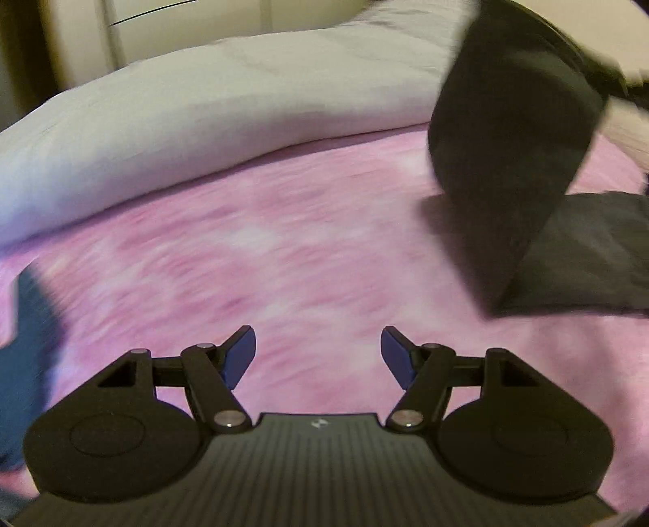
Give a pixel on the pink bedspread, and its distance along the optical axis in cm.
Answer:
(284, 251), 31.4 cm

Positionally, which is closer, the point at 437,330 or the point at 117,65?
the point at 437,330

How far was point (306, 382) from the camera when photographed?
238mm

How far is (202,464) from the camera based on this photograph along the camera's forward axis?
48 mm

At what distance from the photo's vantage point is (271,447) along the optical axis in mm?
55

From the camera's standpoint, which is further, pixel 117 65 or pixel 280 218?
pixel 117 65

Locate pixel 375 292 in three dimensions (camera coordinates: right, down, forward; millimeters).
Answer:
(49, 22, 288)

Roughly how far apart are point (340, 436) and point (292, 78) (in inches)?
17.56

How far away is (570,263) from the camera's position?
31.8 cm

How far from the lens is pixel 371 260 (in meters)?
0.31

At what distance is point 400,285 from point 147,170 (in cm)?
33.6

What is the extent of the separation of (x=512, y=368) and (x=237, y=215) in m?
0.33

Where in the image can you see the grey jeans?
[511, 170]

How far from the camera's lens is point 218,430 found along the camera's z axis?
2.33 inches

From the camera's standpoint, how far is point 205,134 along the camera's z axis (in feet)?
1.11

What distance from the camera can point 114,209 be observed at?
1.139 feet

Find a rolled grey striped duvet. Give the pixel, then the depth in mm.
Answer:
(203, 101), 325 mm

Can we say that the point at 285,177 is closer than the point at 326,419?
No

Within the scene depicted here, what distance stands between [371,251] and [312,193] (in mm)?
113

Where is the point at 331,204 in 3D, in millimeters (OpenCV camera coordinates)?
(8, -79, 358)
